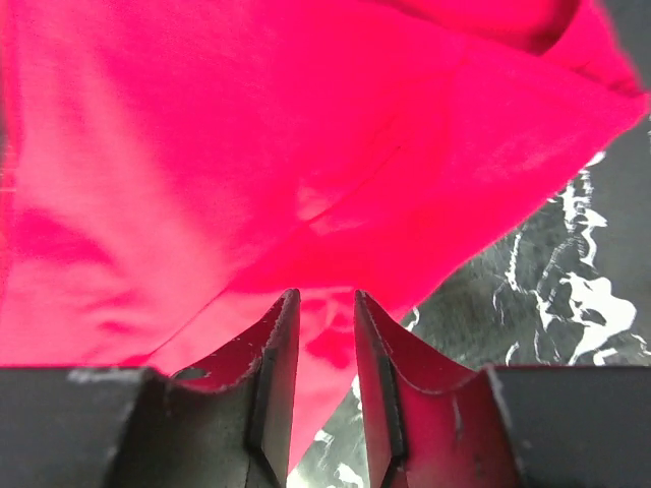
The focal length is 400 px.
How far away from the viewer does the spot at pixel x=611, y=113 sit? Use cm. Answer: It's 14.6 centimetres away.
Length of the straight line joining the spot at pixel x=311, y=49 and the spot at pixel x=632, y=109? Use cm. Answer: That's roughly 12.2 centimetres.
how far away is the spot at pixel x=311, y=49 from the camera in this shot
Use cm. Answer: The spot at pixel x=311, y=49 sits about 15.8 centimetres away.
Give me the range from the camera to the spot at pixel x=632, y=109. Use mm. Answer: It's about 144 millimetres away.
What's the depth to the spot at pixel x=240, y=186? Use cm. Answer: The depth is 18.1 centimetres.
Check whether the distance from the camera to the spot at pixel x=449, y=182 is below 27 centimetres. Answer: Yes
